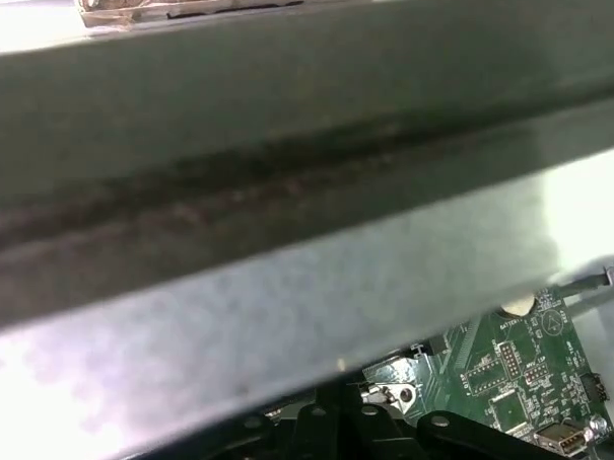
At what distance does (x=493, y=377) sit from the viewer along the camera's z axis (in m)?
0.181

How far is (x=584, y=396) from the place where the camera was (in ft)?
0.621

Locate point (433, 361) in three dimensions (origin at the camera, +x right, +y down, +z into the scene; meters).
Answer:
(0.056, 0.058, 0.176)

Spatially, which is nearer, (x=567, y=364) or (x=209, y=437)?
(x=209, y=437)

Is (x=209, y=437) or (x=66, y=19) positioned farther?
(x=66, y=19)

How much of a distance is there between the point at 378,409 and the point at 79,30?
214mm

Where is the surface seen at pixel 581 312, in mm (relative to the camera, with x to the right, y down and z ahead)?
(149, 45, 215)

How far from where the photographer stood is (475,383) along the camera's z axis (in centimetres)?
17.9

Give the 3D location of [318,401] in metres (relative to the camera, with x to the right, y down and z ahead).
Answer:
(0.003, 0.051, 0.118)

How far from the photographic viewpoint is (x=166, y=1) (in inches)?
7.80

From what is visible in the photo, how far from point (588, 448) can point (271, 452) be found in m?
0.170

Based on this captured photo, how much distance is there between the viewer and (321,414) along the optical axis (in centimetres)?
10.8

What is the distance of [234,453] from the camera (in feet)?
0.315

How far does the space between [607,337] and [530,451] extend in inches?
6.60

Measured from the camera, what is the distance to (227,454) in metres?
0.095

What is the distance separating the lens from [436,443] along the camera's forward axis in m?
0.101

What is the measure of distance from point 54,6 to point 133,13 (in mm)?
38

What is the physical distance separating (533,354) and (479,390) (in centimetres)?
3.4

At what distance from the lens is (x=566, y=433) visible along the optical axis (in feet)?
0.566

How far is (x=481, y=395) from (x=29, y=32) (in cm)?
26.9
